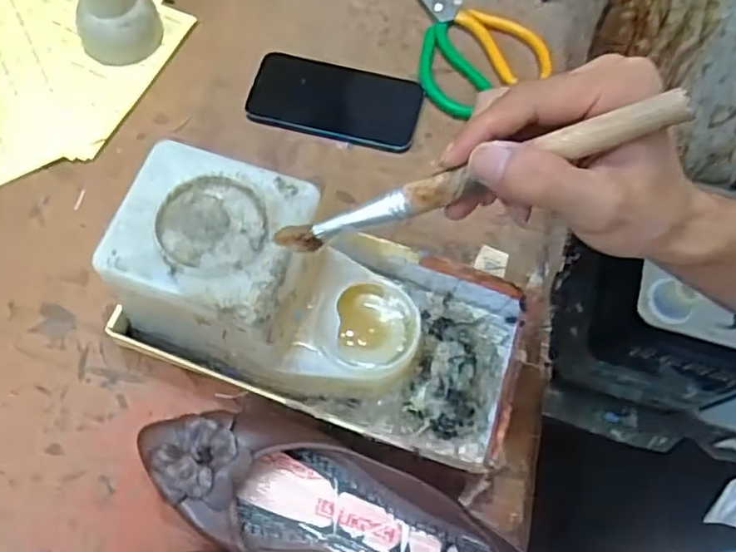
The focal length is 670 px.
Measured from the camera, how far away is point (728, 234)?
34.9 cm

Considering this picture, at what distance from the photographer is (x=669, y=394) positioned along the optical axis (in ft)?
3.810

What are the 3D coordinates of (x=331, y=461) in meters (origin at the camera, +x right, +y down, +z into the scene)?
(-0.025, 0.127, 0.450)

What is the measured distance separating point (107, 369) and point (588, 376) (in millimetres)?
897

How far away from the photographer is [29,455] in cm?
44.7

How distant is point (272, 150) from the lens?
56.6cm

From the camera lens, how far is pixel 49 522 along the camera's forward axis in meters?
0.429

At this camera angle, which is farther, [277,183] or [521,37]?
[521,37]

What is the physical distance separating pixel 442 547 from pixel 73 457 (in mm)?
259

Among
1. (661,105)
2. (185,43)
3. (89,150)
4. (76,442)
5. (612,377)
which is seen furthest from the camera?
(612,377)

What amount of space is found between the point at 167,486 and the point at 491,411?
22.7 centimetres

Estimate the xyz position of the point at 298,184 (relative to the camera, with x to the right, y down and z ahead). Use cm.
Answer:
(-4.3, -5.6, 41.1)

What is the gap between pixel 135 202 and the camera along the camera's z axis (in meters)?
0.410

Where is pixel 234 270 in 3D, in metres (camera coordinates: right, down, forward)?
(-0.079, -0.003, 0.387)

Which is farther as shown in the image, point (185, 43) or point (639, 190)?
point (185, 43)

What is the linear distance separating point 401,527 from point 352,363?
113mm

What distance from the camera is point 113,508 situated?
1.430 ft

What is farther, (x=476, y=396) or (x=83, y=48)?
(x=83, y=48)

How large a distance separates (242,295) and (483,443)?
0.204 meters

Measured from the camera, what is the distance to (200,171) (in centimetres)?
42.1

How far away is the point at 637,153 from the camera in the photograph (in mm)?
295

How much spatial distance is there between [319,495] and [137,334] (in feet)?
0.563

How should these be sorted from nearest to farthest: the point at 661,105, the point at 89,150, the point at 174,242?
1. the point at 661,105
2. the point at 174,242
3. the point at 89,150
